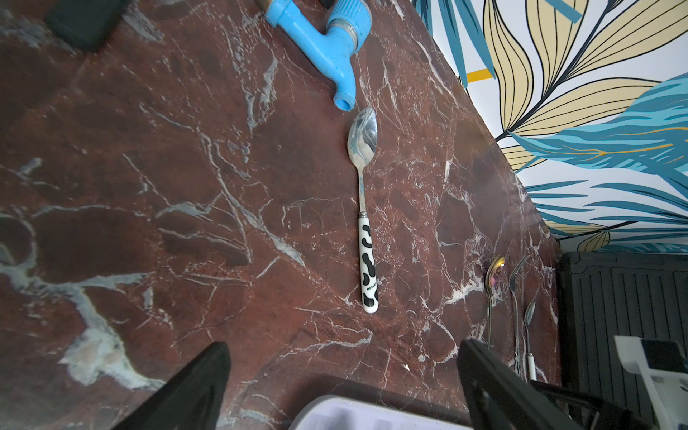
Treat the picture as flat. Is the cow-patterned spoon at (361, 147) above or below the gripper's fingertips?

above

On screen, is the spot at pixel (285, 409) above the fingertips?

no

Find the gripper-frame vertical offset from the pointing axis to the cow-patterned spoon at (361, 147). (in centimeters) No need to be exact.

up by 4 centimetres

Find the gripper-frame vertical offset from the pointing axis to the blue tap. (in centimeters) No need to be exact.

up by 11 centimetres

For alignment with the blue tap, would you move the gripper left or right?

left

